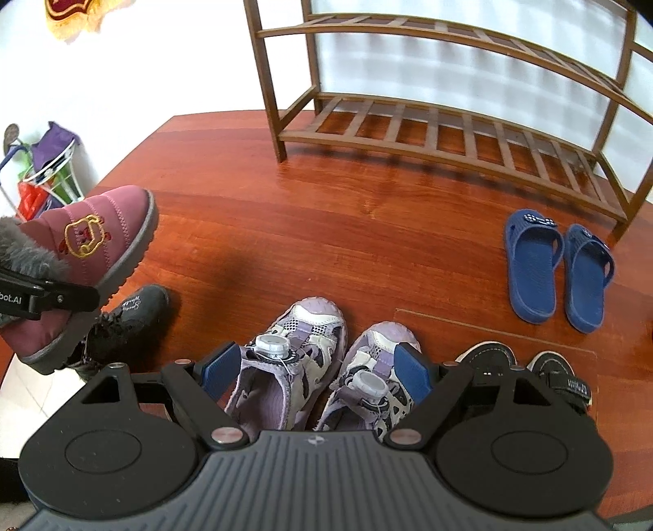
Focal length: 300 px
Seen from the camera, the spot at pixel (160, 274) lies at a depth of 40.5 centimeters.
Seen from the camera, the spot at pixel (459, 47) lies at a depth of 42.6 centimeters.
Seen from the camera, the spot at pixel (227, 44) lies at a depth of 57.4 centimeters.
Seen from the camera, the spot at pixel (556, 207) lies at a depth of 41.6 centimeters.
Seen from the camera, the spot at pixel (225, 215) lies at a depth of 46.4 centimeters.
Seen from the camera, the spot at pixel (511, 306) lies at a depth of 31.5 centimeters.
